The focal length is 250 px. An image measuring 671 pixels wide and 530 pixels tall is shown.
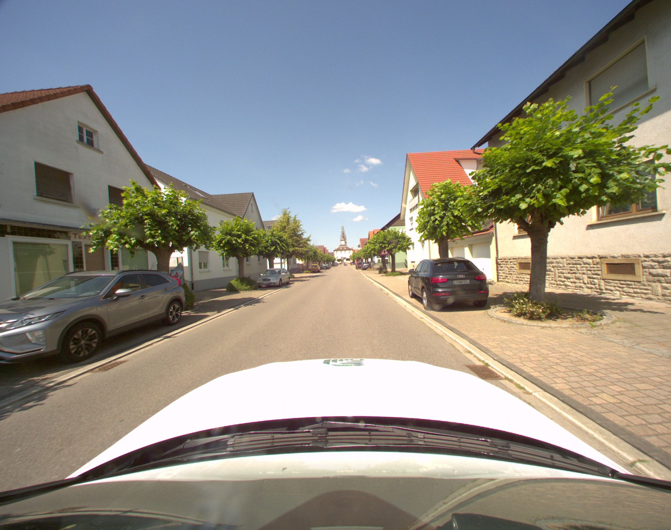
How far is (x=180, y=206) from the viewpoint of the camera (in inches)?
347

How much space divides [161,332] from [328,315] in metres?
4.38

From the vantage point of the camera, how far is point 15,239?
307 inches

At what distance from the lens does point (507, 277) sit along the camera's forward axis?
40.6 feet

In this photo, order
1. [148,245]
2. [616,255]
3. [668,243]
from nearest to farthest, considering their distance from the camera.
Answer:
[668,243], [616,255], [148,245]

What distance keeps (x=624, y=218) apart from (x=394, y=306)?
6.83 meters

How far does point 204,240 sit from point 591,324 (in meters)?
11.4

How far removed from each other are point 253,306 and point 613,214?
12.4 meters

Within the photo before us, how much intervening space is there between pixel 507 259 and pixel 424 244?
12.0 metres

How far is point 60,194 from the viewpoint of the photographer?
366 inches

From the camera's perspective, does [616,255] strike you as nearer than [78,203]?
Yes

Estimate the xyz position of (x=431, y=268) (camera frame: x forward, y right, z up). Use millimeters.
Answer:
(7675, 2806, -148)

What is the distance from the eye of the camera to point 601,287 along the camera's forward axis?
7769 millimetres

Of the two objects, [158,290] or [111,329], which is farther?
[158,290]

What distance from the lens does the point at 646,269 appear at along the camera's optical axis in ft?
21.6

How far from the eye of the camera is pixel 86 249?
32.8 feet

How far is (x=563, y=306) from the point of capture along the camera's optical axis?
260 inches

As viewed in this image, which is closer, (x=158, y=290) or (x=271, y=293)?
(x=158, y=290)

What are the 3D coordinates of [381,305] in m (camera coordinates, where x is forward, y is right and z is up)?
(8.97, 1.49, -1.49)

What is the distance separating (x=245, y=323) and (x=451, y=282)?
6.01 meters

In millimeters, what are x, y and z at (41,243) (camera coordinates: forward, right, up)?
(8475, -10074, 664)

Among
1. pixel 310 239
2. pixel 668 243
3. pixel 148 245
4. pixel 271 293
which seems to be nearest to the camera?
pixel 668 243

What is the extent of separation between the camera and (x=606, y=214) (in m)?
7.64
